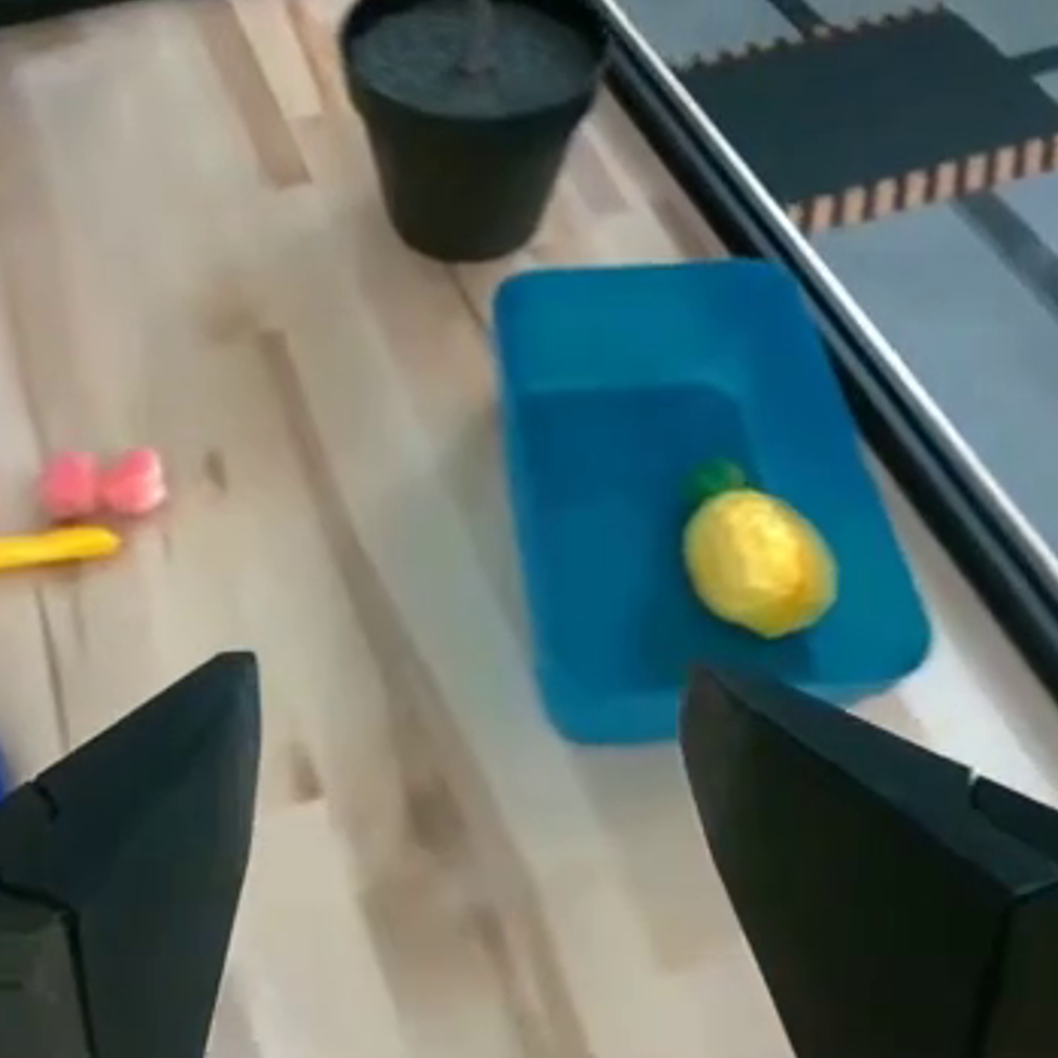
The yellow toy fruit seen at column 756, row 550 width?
roughly 58 mm

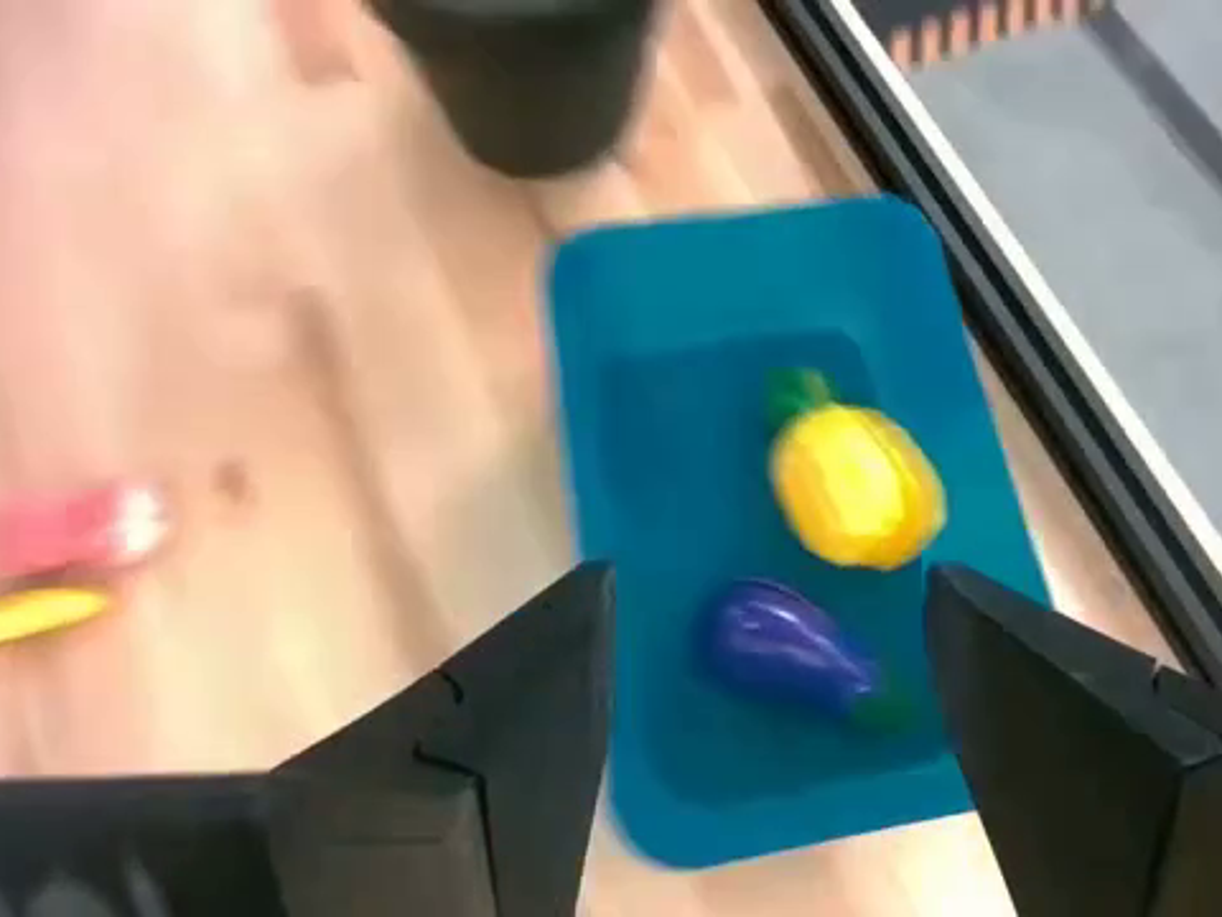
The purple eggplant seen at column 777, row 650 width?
roughly 32 mm

